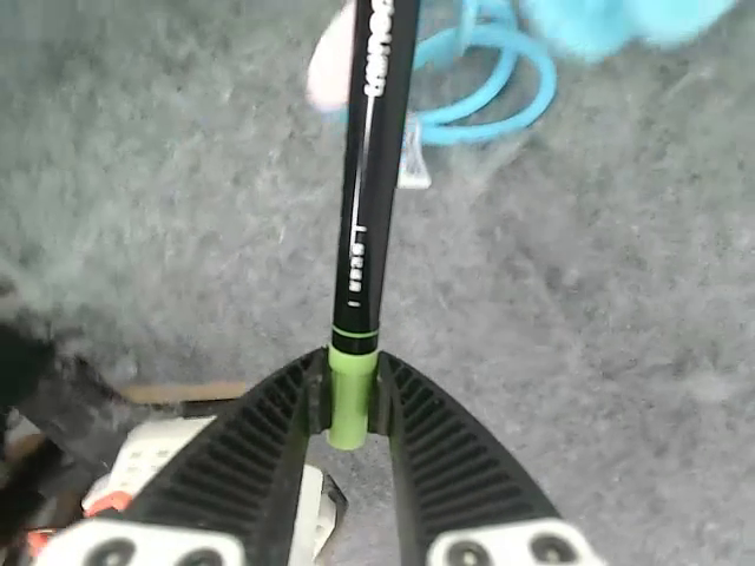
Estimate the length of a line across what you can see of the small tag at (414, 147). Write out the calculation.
Physical span ≈ 2.6 cm
Edges: (414, 117), (414, 189)
Apparent span = 189 - 117 = 72 px
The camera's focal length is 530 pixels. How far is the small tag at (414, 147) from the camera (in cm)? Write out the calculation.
Depth = focal length * physical span / apparent span = 530 * 2.6 / 72 = 19.1 cm
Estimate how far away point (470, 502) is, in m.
0.085
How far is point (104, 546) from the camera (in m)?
0.067
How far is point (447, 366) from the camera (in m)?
0.228
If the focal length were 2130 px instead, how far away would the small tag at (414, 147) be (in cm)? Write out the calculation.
Depth = focal length * physical span / apparent span = 2130 * 2.6 / 72 = 76.9 cm
